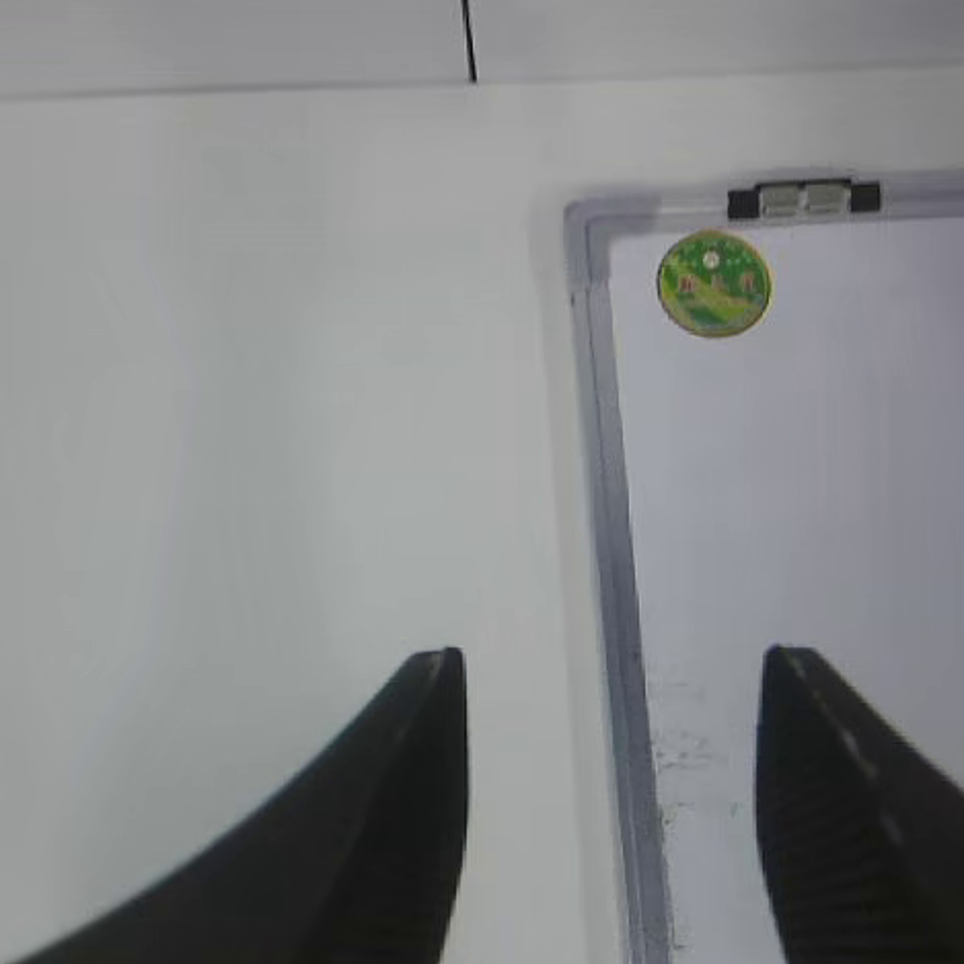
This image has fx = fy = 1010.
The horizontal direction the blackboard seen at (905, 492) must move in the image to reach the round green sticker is left.
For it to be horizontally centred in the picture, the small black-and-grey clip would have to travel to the left.
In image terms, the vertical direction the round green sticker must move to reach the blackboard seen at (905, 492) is down.
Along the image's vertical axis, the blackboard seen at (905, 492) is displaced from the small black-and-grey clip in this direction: down.
